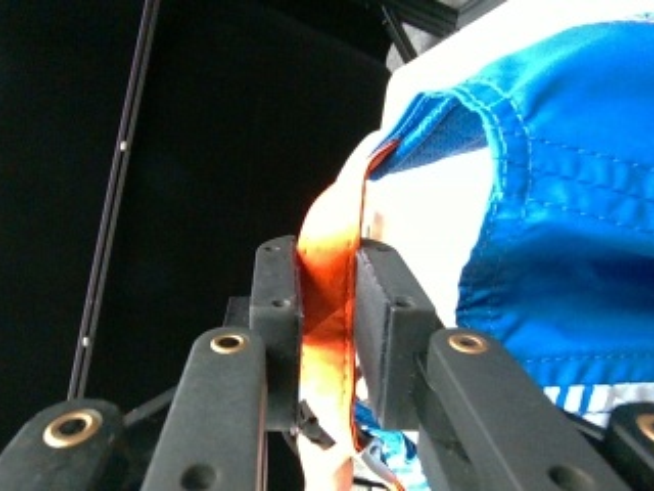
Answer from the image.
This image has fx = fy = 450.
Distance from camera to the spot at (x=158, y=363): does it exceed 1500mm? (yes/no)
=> No.
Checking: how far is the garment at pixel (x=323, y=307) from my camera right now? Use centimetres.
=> 11.6cm.
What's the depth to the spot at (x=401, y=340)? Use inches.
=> 3.2in.
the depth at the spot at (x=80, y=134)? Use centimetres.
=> 111.8cm.
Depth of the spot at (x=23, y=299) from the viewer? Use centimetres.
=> 106.4cm.
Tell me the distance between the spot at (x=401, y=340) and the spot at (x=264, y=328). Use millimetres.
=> 24mm.
